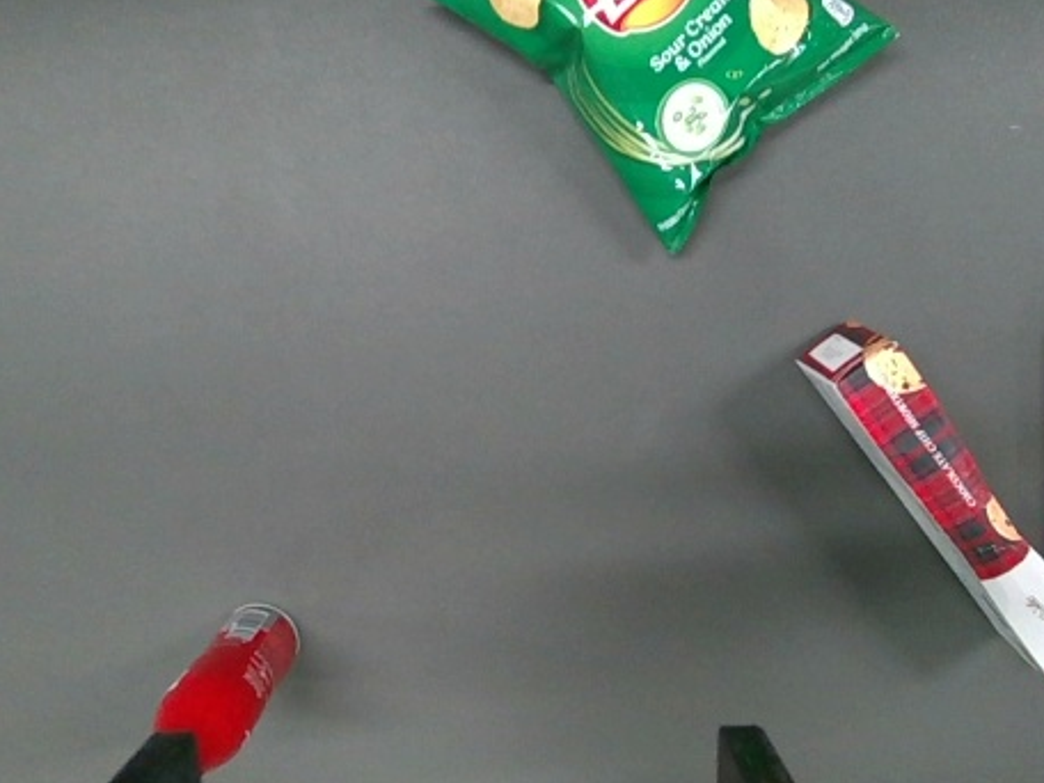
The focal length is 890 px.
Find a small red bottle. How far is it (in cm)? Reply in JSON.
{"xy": [218, 699], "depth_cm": 47.3}
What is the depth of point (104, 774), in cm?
61.9
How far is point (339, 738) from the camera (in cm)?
61.2
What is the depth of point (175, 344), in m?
0.554
